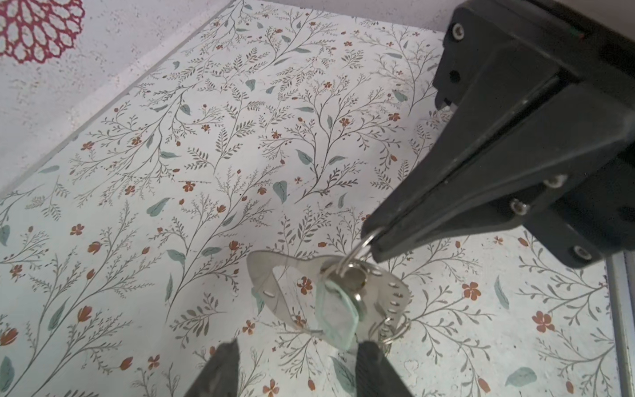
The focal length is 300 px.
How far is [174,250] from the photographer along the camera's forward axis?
0.341 metres

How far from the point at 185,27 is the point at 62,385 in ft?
2.056

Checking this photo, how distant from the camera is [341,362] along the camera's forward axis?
0.923 ft

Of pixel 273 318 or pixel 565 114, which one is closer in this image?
pixel 565 114

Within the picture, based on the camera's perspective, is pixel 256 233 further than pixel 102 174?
No

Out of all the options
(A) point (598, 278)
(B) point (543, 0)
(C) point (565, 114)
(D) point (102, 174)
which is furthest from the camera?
(D) point (102, 174)

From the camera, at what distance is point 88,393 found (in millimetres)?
263

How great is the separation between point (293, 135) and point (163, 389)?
321 mm

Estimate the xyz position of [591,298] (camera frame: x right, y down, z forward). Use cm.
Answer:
(26.5, 9.0, 31.5)

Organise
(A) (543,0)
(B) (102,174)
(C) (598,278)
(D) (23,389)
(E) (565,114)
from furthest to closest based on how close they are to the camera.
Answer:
(B) (102,174), (C) (598,278), (D) (23,389), (A) (543,0), (E) (565,114)

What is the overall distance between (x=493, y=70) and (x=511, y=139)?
0.025 metres

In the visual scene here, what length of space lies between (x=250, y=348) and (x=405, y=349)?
144mm

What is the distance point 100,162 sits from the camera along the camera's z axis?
1.358ft

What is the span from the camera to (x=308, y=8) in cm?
65.7

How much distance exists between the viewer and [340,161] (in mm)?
413

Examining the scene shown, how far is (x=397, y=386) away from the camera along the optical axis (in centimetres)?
7.5

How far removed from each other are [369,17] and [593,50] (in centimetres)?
68.6

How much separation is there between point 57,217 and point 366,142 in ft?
1.380

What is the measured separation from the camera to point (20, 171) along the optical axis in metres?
0.409

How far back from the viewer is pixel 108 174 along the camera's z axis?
1.317 feet

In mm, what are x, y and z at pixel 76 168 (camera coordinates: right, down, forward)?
(-350, -41, 409)

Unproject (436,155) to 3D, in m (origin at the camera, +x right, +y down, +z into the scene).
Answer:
(0.040, -0.014, 0.105)

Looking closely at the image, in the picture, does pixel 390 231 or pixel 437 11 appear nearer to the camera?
pixel 390 231
